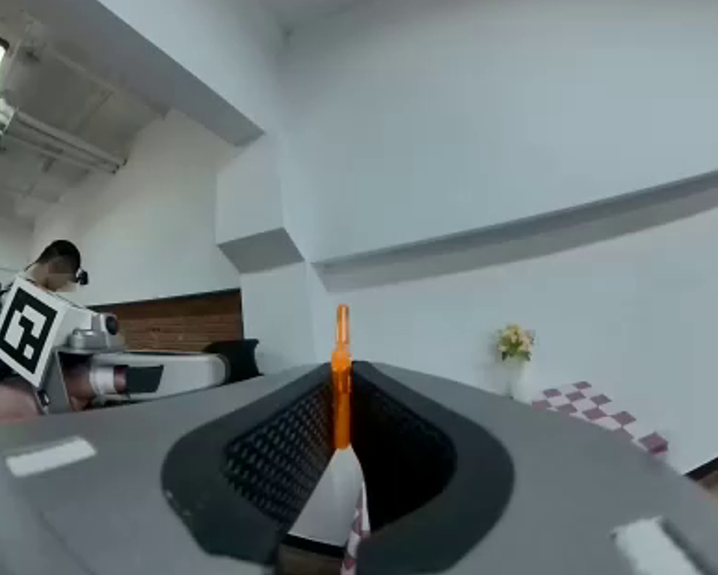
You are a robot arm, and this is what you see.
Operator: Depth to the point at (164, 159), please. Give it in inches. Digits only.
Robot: 72.0
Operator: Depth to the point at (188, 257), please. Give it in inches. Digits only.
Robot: 64.8
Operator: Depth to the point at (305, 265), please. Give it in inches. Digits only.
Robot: 50.3
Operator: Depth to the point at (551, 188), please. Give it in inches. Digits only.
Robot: 37.4
